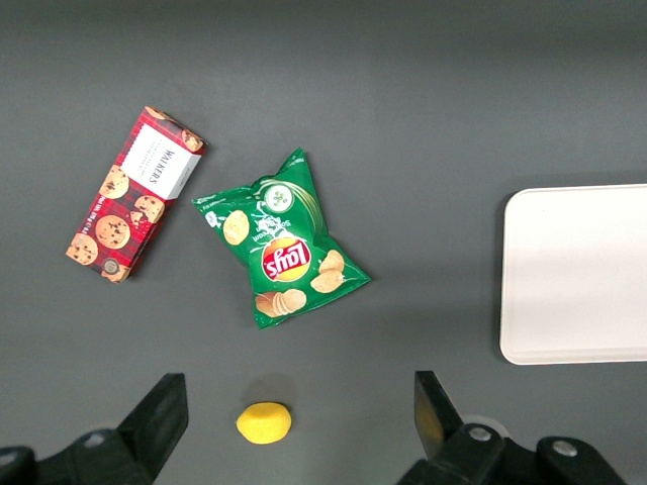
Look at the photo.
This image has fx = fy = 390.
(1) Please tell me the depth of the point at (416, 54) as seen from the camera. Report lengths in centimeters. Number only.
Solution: 49.7
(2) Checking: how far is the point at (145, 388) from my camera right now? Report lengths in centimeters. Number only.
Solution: 59.2
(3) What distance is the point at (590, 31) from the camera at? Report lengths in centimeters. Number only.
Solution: 49.5
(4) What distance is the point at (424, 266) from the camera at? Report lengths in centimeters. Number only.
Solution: 55.1
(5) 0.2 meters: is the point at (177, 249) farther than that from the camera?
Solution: Yes
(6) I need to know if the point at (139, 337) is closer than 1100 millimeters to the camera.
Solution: Yes
